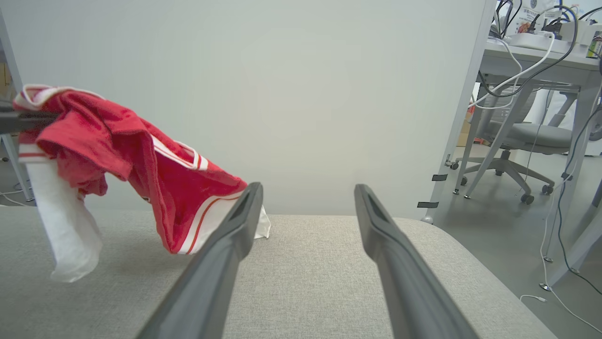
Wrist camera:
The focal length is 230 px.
[INFO] depth at pixel (335, 308): 27.3 cm.
[INFO] pixel (76, 100) observed depth: 19.2 cm.
[INFO] pixel (335, 308) to pixel (281, 165) dist: 43.6 cm.
[INFO] closer one (pixel (544, 14), pixel (261, 270)): Pixel (261, 270).
[INFO] spatial distance pixel (544, 14) to pixel (162, 31): 103.0 cm.
[INFO] distance camera to pixel (162, 31): 53.1 cm.
[INFO] pixel (261, 270) / pixel (67, 224) distance: 21.7 cm.
